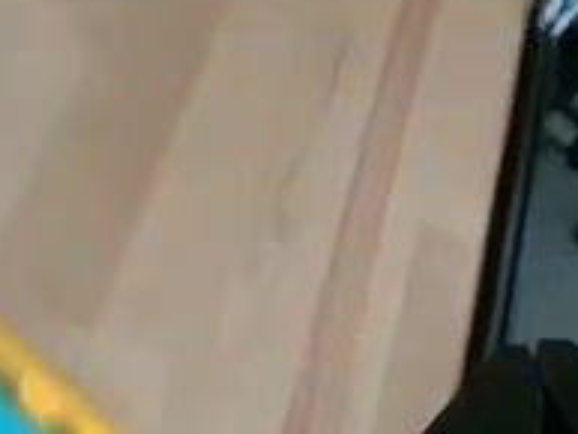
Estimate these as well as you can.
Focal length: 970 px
From the viewpoint of this photo, the point at x=408, y=300 is 507 millimeters away.
From the viewpoint of this photo, the point at x=214, y=145 is 465 millimeters away.
From the viewpoint of this photo, the point at x=256, y=133 is 481 millimeters away.
From the viewpoint of this photo, the point at x=369, y=91 is 538 millimeters away.
From the viewpoint of this photo, the point at x=115, y=345 is 405 millimeters away.
From the viewpoint of this photo, the point at x=13, y=151 is 405 millimeters away.
From the lens, the point at x=169, y=363 is about 416 millimeters away.
